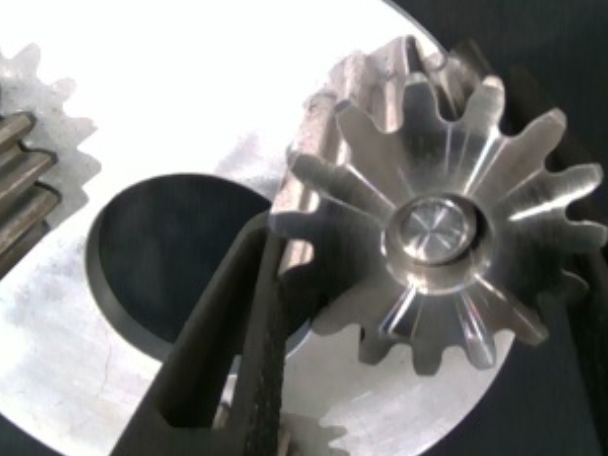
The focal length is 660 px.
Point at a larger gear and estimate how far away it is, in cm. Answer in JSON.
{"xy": [422, 205], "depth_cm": 9.5}
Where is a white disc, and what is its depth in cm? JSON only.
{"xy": [197, 23], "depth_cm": 11.3}
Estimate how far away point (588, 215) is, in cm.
10.4
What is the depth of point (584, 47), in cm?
12.1
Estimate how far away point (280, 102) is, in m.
0.12
